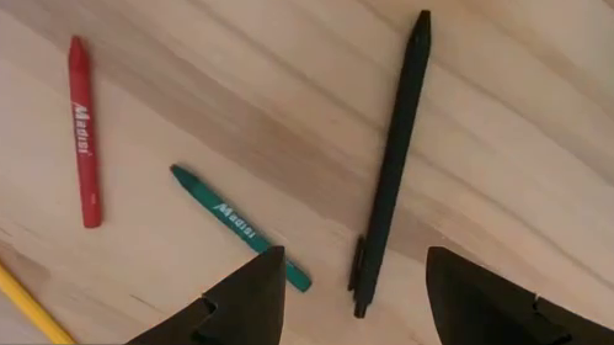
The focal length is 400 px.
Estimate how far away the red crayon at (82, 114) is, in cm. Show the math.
Physical size ≈ 9.0 cm
Endpoints: (76, 36), (93, 228)
Apparent size = √((93 - 76)² + (228 - 36)²) = 193 px
Depth = focal length × physical size / apparent size = 400 × 9.0 / 193 = 18.7 cm
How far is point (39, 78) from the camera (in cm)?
18.0
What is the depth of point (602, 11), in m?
0.159
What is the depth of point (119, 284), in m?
0.212
